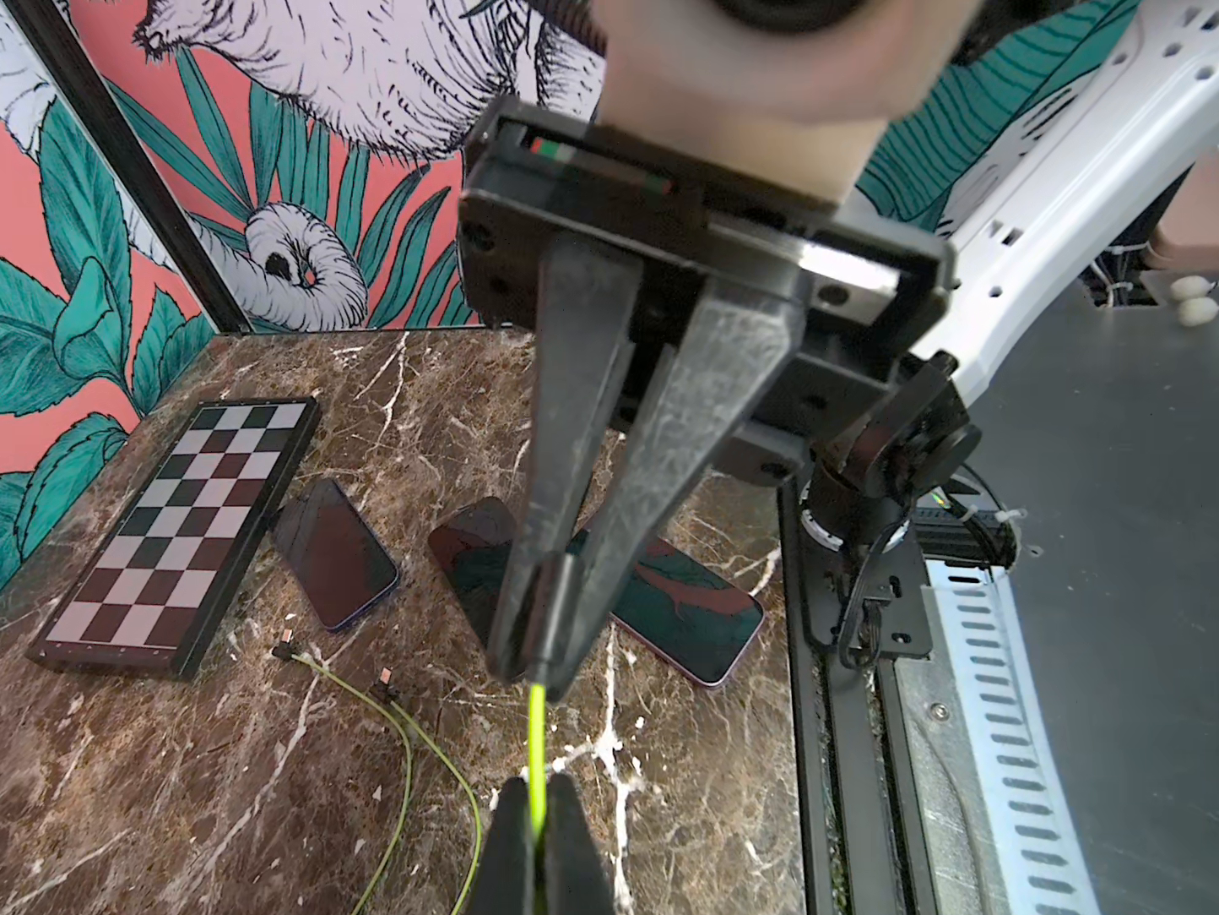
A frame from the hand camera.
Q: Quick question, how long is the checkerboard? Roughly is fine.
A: I make the checkerboard about 11 in.
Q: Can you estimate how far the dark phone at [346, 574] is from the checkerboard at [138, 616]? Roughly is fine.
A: That's roughly 7 in.
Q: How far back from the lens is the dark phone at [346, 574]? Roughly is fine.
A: Approximately 19 in.
